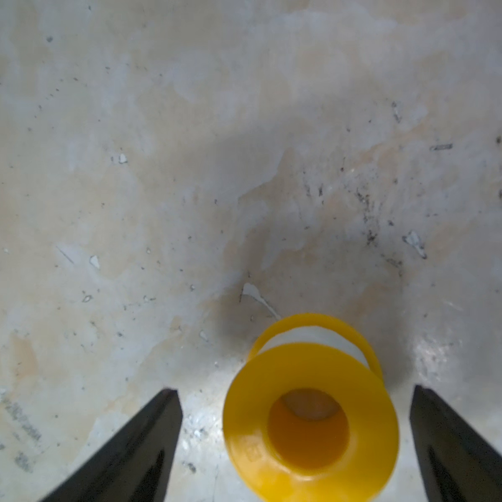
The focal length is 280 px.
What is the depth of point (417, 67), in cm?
10.2
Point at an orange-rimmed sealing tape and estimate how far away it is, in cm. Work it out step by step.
Location: (329, 459)
Opposite edges: (224, 407), (393, 407)
Apparent size = 393 - 224 = 169 px
True size: about 5.4 cm
Distance = focal length * true size / apparent size = 280 * 5.4 / 169 = 8.9 cm
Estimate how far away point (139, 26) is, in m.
0.113
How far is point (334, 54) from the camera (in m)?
0.105
